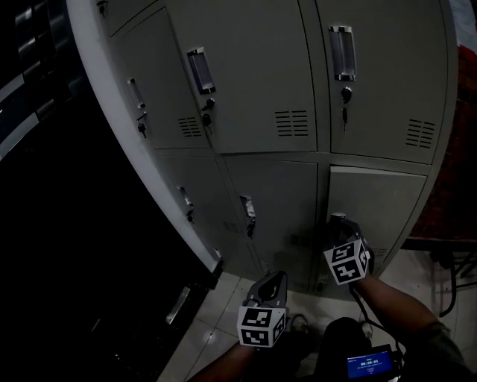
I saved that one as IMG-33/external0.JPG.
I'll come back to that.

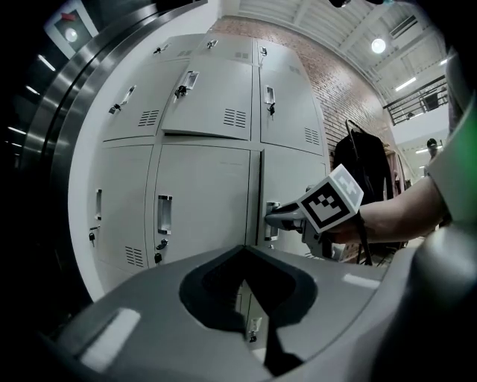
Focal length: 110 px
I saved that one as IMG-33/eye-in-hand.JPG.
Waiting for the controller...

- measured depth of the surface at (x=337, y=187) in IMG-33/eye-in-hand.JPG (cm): 11.8
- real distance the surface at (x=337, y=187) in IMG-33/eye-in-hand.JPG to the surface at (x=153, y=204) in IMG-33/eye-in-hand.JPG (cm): 39.2
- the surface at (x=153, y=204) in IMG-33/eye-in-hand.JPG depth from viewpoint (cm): 26.6
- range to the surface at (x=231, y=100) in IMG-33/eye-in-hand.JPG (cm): 31.5
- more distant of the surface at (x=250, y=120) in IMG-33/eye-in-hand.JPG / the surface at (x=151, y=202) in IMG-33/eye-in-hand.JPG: surface at (x=250, y=120) in IMG-33/eye-in-hand.JPG
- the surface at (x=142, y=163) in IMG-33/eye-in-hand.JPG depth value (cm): 26.7
